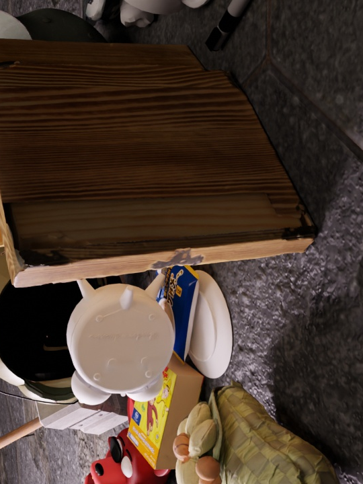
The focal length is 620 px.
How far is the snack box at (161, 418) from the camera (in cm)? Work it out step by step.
Opposite edges: (178, 356), (143, 456)
Physical size ~ 14.0 cm
Size in the image = sqrt((178 - 143)**2 + (456 - 356)**2) = 106 px
Distance = focal length * physical size / size in the image = 620 * 14.0 / 106 = 81.9 cm
